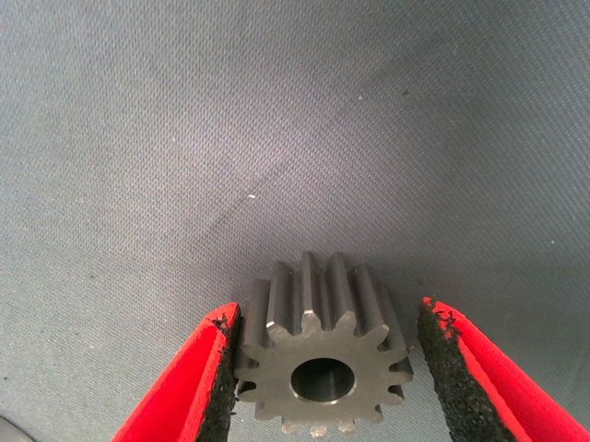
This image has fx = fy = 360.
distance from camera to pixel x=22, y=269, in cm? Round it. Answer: 10 cm
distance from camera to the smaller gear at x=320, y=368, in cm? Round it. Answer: 9 cm
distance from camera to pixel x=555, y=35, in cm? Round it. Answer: 8 cm
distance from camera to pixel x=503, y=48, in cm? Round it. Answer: 8 cm
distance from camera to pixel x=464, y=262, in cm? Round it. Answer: 10 cm
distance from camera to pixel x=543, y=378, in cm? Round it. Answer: 12 cm
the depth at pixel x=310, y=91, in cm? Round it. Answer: 8 cm
